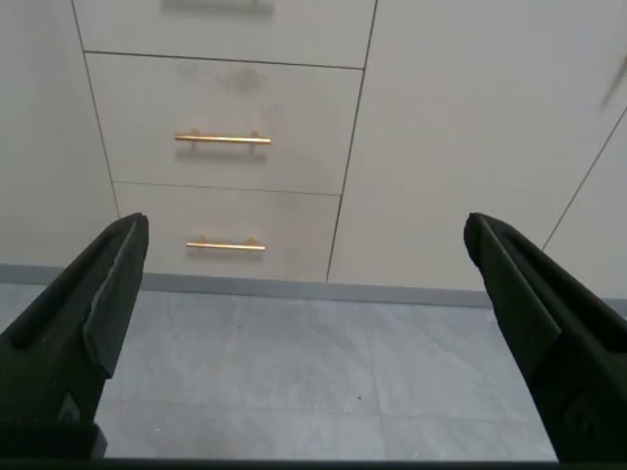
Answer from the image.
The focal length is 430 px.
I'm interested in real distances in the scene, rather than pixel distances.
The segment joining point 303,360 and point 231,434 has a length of 0.203m.
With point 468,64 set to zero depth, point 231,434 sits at 0.100m.
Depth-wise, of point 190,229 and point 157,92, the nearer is point 157,92.
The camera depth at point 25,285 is 0.961m.
